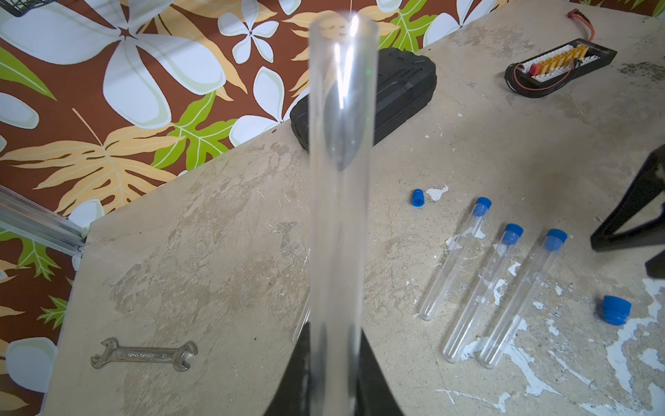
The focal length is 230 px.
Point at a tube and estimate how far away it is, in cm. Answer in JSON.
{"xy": [504, 332], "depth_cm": 22.5}
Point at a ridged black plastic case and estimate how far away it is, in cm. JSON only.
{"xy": [407, 71], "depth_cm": 38.6}
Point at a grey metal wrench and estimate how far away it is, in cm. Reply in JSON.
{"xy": [128, 354], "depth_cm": 29.6}
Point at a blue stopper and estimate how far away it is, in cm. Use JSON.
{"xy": [419, 197], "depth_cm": 31.5}
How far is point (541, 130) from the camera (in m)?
0.345
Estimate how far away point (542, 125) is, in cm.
35.0
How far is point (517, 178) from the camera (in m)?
0.312
